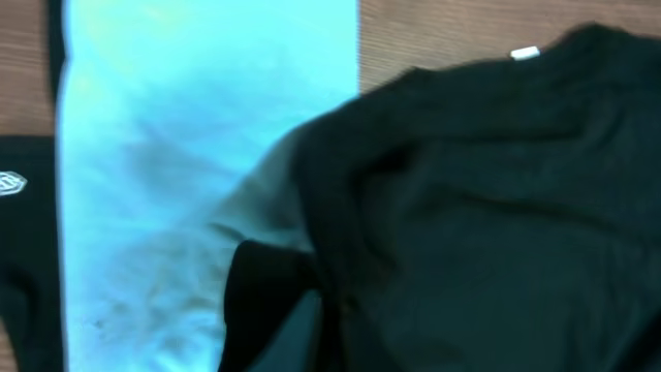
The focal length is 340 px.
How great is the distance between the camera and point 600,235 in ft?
1.01

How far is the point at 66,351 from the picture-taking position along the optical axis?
244 millimetres

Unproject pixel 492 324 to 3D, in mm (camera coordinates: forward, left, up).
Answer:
(292, -141, -121)

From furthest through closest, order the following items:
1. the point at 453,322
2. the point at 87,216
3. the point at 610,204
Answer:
the point at 610,204 > the point at 453,322 > the point at 87,216

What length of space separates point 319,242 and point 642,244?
305 mm

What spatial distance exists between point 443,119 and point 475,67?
0.06 metres

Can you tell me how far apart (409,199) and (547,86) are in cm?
16.9

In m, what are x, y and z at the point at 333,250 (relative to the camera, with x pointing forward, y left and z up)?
(0.272, -0.001, -0.051)

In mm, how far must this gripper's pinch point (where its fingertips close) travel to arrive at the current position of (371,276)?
190

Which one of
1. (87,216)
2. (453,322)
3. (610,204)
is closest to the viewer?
(87,216)

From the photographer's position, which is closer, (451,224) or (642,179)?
(451,224)

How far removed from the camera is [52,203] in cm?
24.5

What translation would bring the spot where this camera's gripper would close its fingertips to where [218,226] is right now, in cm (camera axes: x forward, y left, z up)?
(16.3, 8.6, 0.3)

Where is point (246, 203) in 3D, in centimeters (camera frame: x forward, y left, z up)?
(26.3, 6.7, -1.3)

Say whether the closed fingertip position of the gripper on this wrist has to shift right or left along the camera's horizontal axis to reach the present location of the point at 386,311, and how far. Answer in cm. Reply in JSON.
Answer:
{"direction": "right", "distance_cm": 4.7}

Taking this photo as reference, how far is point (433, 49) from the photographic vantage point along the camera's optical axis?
0.957 feet

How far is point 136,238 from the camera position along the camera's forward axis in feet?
0.81

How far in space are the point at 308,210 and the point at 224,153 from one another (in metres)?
0.08

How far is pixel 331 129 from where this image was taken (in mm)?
276

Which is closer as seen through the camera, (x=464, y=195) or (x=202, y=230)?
(x=202, y=230)

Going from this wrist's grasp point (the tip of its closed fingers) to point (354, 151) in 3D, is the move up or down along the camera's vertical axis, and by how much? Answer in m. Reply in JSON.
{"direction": "up", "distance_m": 0.063}

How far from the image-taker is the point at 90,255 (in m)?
0.24

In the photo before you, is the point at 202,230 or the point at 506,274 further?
the point at 506,274

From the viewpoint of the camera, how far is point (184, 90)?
25.1 cm

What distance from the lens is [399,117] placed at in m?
0.28

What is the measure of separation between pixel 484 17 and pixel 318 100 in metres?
0.17

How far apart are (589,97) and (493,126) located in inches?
3.96
